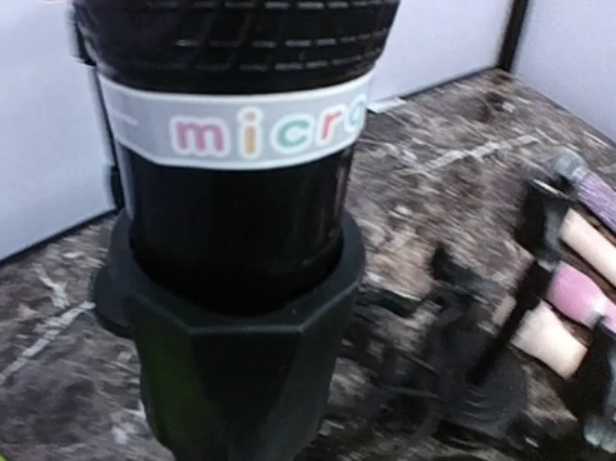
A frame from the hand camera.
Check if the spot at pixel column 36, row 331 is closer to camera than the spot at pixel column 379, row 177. yes
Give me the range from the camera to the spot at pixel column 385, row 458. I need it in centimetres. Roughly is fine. 35 cm
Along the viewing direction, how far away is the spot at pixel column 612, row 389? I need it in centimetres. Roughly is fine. 20 cm
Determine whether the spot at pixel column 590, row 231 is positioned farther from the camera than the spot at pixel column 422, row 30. no
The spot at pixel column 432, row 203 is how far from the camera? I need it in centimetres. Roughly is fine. 58 cm
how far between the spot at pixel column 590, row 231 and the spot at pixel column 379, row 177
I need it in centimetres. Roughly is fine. 26 cm
